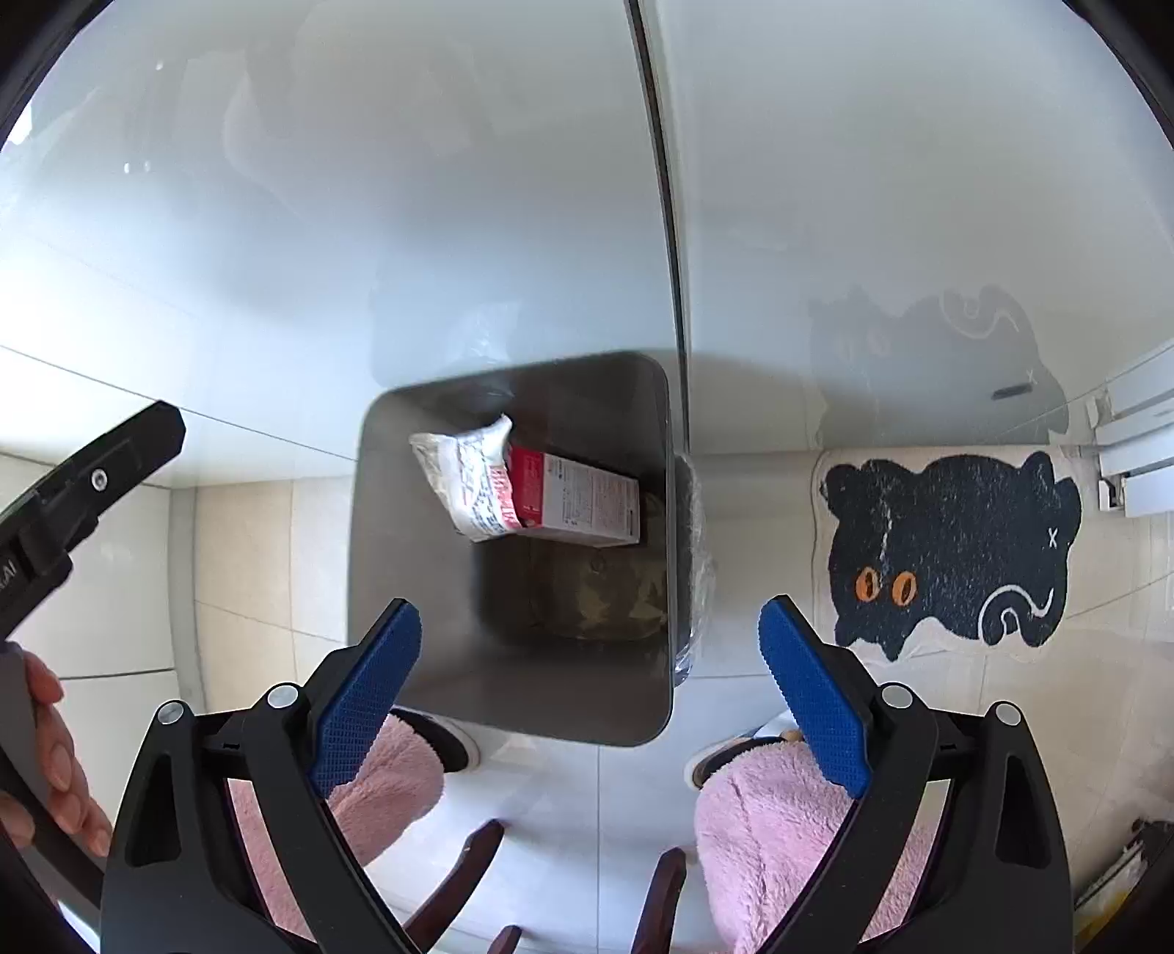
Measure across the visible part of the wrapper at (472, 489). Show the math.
Actual span ≈ 7.5 cm
Opposite edges: (461, 434), (483, 541)
Apparent span = sqrt((483 - 461)^2 + (541 - 434)^2) = 109 px
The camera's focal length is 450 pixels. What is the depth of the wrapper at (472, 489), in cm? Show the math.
Distance from the camera = focal length * actual span / apparent span = 450 * 7.5 / 109 = 31.0 cm
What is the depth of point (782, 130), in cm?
8.2
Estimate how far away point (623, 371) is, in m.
0.241
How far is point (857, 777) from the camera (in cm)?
5.3
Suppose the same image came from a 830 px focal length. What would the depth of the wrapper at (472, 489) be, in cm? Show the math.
Distance from the camera = focal length * actual span / apparent span = 830 * 7.5 / 109 = 57.1 cm
